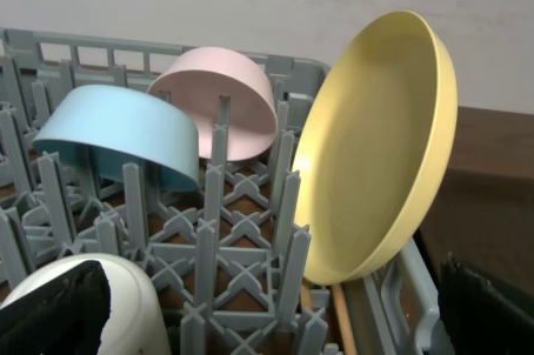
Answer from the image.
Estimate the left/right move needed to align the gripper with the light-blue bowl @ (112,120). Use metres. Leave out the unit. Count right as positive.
-0.099
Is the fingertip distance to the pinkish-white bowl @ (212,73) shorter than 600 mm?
yes
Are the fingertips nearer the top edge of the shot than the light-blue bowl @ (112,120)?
no
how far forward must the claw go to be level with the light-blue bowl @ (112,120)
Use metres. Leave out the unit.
0.150
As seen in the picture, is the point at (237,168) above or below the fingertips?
above
